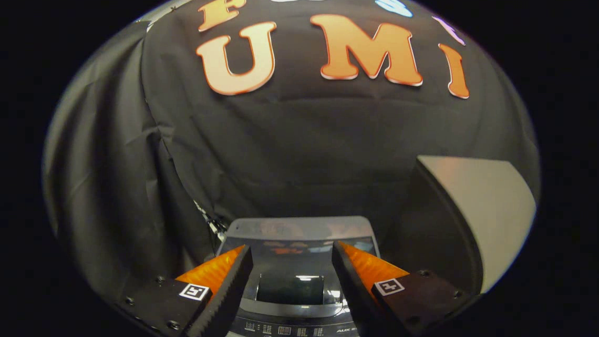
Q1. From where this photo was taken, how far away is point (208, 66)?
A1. roughly 41.9 centimeters

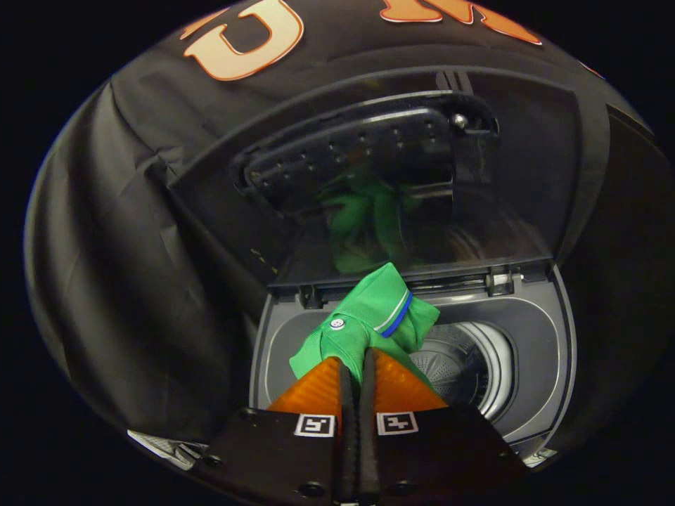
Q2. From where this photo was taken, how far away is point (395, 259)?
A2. roughly 23.5 centimeters

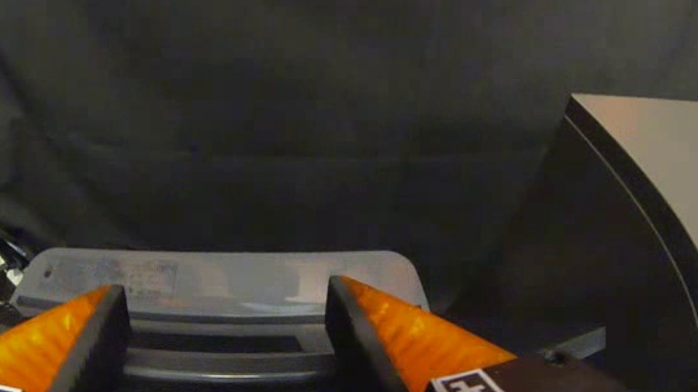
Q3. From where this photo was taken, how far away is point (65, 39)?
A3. roughly 40.5 centimeters

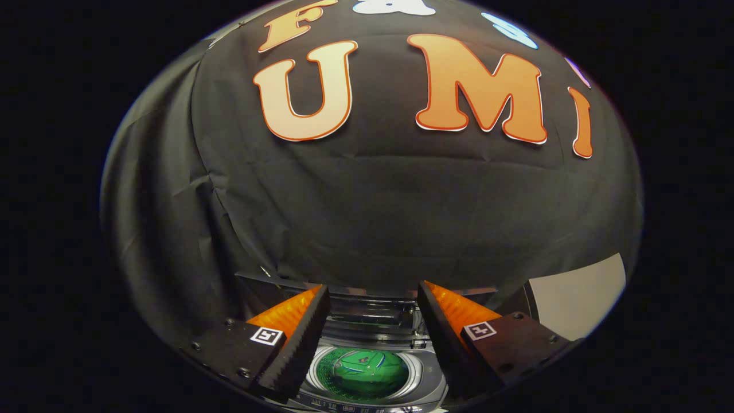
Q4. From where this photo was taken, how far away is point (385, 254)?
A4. roughly 57.9 centimeters

